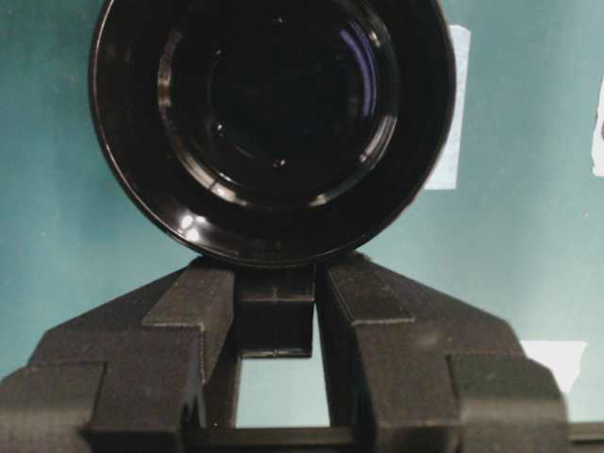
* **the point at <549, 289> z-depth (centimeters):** 19.4
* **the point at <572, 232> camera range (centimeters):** 19.0
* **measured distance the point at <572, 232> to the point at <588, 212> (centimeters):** 0.8
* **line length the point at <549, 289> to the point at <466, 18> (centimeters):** 9.0
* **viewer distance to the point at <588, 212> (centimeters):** 18.9
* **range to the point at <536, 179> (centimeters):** 18.7
